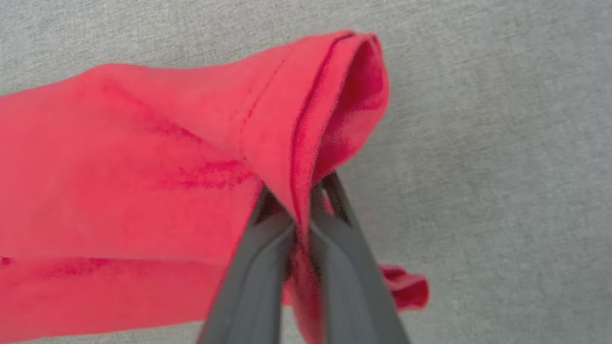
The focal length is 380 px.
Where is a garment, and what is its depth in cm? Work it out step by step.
Location: (31, 213)
Opposite edges: (81, 74), (97, 331)
Span in the image = √((97 − 81)² + (331 − 74)²) = 257 px
Actual span ≈ 14.7 cm
Distance = focal length × actual span / span in the image = 380 × 14.7 / 257 = 21.7 cm
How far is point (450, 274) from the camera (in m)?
0.170
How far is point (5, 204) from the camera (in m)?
0.223
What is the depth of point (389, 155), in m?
0.180
